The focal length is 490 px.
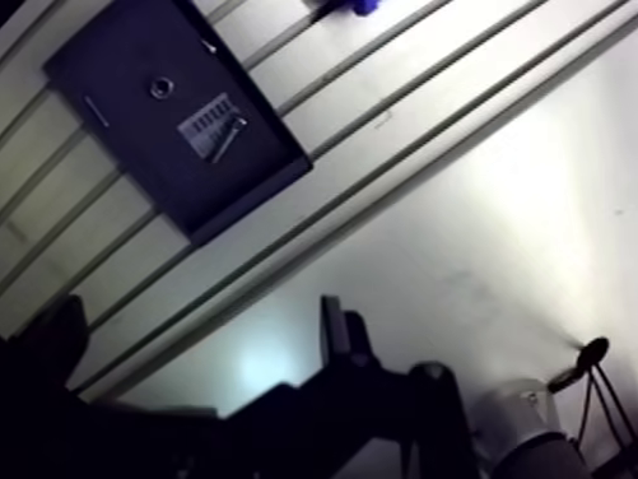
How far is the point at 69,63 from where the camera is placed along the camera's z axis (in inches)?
13.64

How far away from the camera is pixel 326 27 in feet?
1.249

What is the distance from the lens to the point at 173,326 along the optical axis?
487 mm

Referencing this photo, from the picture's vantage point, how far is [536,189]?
1.562ft

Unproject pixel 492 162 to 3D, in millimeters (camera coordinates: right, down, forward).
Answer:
(170, -76, 455)

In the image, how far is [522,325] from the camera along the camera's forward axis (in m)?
0.557

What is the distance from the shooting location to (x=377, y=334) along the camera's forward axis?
0.522 meters

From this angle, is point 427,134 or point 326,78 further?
point 427,134

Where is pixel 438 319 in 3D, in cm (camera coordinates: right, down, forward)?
(13.3, 8.7, 52.7)

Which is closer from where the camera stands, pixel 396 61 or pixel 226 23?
pixel 226 23

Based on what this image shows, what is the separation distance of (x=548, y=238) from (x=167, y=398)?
46.6 centimetres

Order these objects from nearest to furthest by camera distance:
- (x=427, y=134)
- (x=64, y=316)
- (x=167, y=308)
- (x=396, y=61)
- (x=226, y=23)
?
(x=64, y=316), (x=226, y=23), (x=396, y=61), (x=427, y=134), (x=167, y=308)

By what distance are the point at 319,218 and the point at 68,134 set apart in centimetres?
24.5

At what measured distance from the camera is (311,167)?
40.3 centimetres

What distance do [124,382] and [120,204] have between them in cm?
21.8

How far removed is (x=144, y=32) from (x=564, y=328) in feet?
1.924

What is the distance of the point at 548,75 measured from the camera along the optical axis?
432mm

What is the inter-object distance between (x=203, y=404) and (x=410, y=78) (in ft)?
1.351

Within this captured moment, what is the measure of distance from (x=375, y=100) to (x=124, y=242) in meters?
0.267

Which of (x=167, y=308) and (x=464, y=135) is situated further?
(x=167, y=308)

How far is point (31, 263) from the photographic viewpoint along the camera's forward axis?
0.427 meters

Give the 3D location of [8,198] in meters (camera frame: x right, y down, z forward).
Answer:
(-0.292, -0.041, 0.393)

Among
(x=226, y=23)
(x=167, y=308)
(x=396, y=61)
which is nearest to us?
(x=226, y=23)
